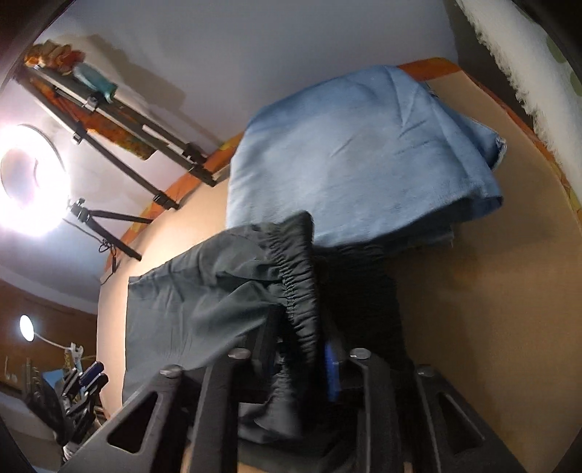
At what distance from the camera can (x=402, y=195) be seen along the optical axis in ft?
0.411

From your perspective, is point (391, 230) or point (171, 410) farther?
point (391, 230)

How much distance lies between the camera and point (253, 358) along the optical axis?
0.074 m

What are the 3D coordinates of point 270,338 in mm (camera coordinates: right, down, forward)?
(-9, 38, 88)

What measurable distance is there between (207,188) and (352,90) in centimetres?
26.5

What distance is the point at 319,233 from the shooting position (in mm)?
154

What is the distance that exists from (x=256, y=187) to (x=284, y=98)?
0.493 feet

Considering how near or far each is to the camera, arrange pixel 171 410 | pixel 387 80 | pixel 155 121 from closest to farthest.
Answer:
pixel 171 410, pixel 387 80, pixel 155 121

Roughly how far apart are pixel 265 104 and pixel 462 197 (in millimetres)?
336

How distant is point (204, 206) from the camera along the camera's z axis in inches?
12.62

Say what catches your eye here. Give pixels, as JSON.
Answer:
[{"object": "pants", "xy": [189, 309]}, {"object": "ring light", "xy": [32, 182]}]

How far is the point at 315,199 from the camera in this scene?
0.554 ft

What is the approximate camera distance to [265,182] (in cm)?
20.8

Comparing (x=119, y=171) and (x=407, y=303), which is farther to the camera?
(x=119, y=171)

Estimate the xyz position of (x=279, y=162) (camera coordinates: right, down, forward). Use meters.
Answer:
(-0.013, -0.087, 0.210)

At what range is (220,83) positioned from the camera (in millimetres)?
265

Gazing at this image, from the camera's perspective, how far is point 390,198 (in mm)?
131

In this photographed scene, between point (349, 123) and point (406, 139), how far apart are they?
6.4 centimetres
